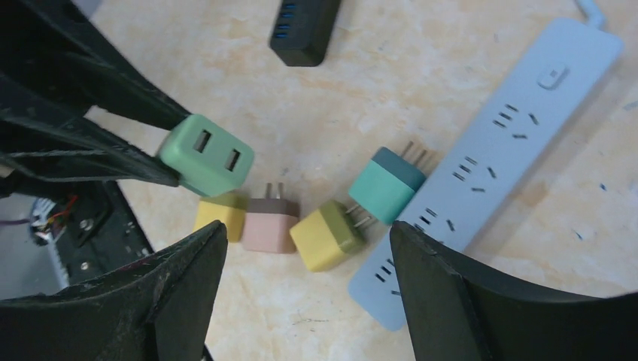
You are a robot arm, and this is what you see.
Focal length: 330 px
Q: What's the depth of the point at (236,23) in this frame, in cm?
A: about 38.7 cm
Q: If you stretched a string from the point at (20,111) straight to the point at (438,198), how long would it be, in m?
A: about 0.221 m
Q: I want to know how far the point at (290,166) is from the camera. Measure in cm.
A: about 30.4 cm
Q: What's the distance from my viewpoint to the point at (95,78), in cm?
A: about 16.7 cm
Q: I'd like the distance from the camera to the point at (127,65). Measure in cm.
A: about 16.3 cm
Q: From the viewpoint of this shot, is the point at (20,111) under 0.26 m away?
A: yes
